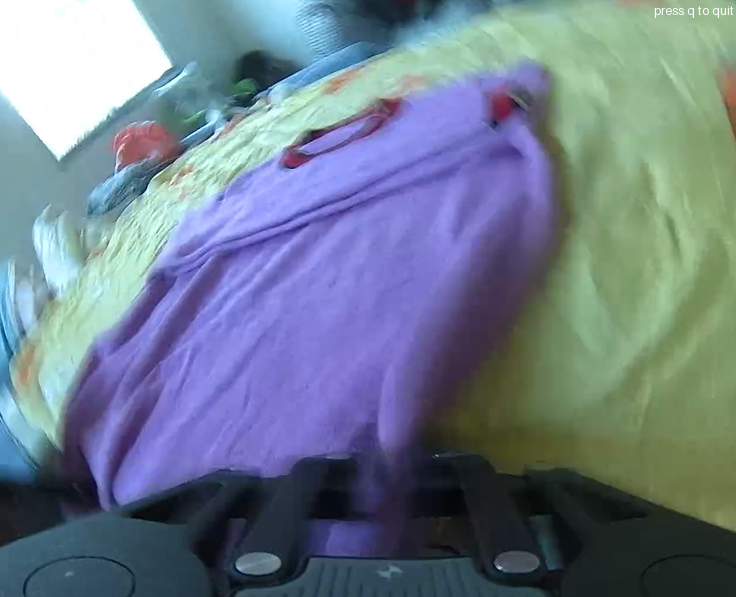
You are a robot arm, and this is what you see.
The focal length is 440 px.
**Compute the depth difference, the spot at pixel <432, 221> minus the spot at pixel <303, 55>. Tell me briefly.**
Just about -258 cm.

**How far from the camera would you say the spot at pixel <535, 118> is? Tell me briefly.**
Estimated at 29 cm.

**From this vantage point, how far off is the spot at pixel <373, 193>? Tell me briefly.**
32 cm from the camera.

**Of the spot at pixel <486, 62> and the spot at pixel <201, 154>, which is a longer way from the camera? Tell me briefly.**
The more distant is the spot at pixel <201, 154>.

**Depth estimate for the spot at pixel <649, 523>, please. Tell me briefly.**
About 5 cm from the camera.

